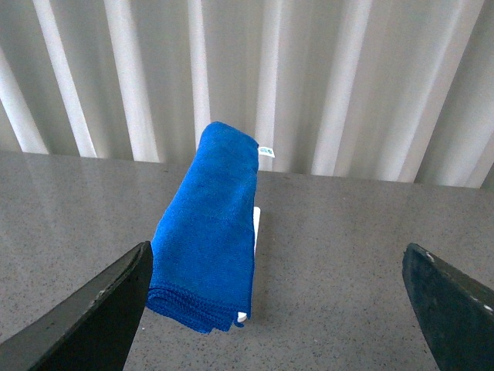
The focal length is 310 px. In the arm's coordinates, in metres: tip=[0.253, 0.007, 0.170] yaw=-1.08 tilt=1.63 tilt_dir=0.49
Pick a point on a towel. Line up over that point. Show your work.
Towel: at (209, 224)
Spot straight below the gripper: below the picture
Offset right in the picture ≈ -0.044 m
Offset up in the picture ≈ 0.186 m
Picture right, in the arm's axes = (cos(yaw), sin(yaw)) = (cos(-1.08), sin(-1.08)) = (0.471, -0.882)
Picture up, in the arm's axes = (-sin(yaw), cos(yaw)) = (0.882, 0.471)
Move = offset right × picture right + offset up × picture up = -0.044 × (0.471, -0.882) + 0.186 × (0.882, 0.471) = (0.143, 0.126) m
New position = tip + move = (0.253, 0.007) + (0.143, 0.126) = (0.396, 0.133) m
Distance to move = √(0.143² + 0.126²) = 0.191 m
Lined up already (within 0.02 m)? 0.191 ≥ 0.02, so no
